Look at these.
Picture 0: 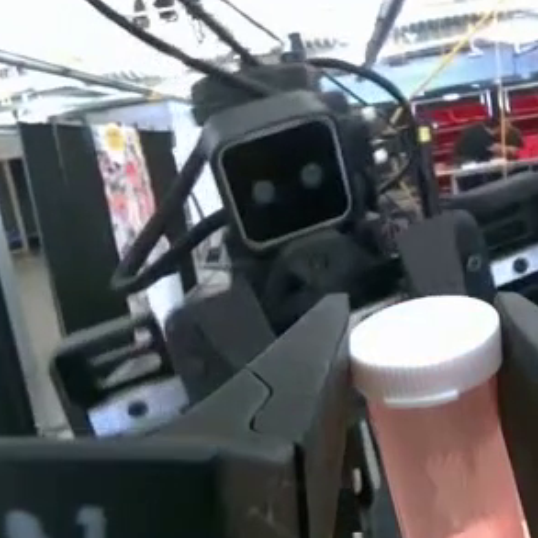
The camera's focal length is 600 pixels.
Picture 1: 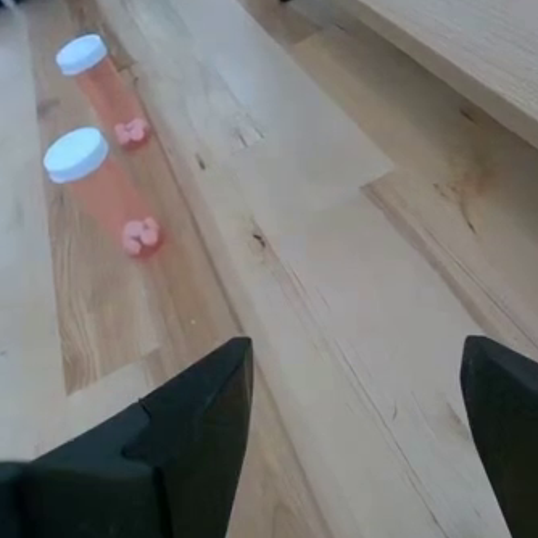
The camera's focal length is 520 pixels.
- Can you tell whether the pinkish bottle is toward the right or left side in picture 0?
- Right.
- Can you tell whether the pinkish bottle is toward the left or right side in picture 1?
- Left.
